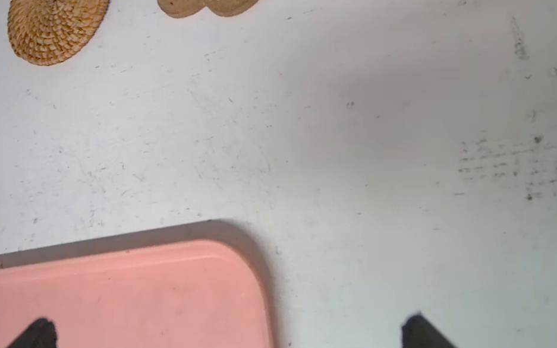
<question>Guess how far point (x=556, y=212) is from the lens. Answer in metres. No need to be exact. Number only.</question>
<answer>0.20</answer>
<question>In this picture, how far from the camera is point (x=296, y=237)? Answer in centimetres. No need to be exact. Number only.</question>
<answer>23</answer>
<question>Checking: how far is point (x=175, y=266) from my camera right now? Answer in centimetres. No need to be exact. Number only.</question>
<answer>24</answer>
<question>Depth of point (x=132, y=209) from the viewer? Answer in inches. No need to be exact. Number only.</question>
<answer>10</answer>
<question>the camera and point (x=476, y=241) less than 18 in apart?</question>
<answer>Yes.</answer>
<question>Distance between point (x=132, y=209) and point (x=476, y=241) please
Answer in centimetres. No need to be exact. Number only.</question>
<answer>19</answer>
